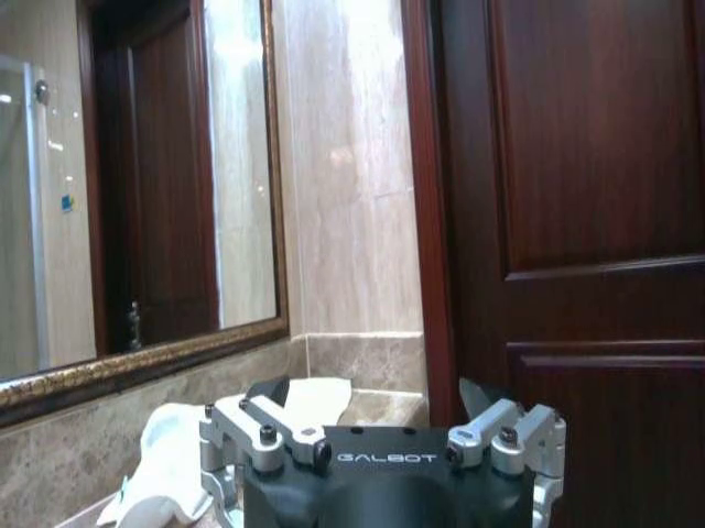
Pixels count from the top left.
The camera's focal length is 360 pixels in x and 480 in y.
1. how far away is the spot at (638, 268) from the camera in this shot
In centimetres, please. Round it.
81
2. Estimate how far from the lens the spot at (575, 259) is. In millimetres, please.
869
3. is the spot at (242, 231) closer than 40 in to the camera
no
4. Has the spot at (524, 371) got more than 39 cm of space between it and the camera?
yes
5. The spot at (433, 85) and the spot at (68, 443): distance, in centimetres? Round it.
92
